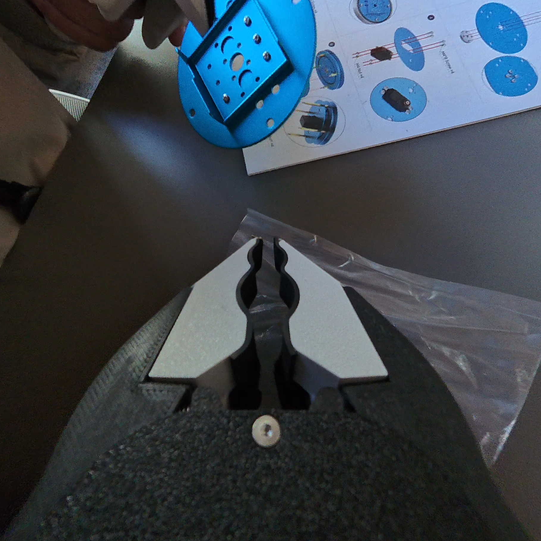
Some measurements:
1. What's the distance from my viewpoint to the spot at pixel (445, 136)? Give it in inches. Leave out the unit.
6.6
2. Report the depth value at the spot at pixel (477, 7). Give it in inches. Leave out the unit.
7.3
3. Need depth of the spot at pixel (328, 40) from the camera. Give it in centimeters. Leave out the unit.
19.3
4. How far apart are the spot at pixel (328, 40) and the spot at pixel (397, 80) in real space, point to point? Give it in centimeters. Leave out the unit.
6.7
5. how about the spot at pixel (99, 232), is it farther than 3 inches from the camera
yep
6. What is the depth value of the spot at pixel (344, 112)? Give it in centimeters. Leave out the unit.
17.9
